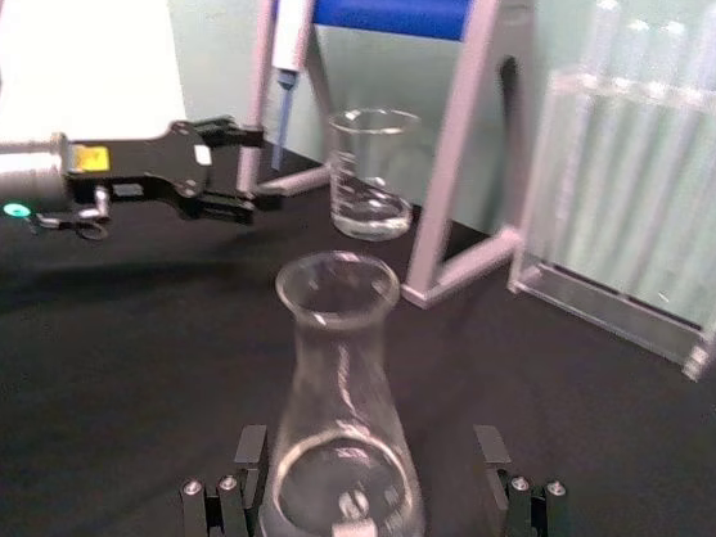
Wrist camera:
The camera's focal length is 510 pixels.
Operator: Need depth of the flask at pixel (338,383) from the camera. No need to be exact.
Robot: 199 millimeters
Operator: Need depth of pixel (508,497) from the camera. No need to be exact.
Robot: 134 millimeters
Operator: Need depth of pixel (423,189) from the camera. No need to be exact.
Robot: 608 millimeters
Operator: Need depth of pixel (140,386) from the camera. No need to be exact.
Robot: 344 millimeters
Operator: Need depth of pixel (273,246) from the camera. No need to be exact.
Robot: 521 millimeters
Operator: Need depth of pixel (446,324) from the camera. No need to be exact.
Robot: 410 millimeters
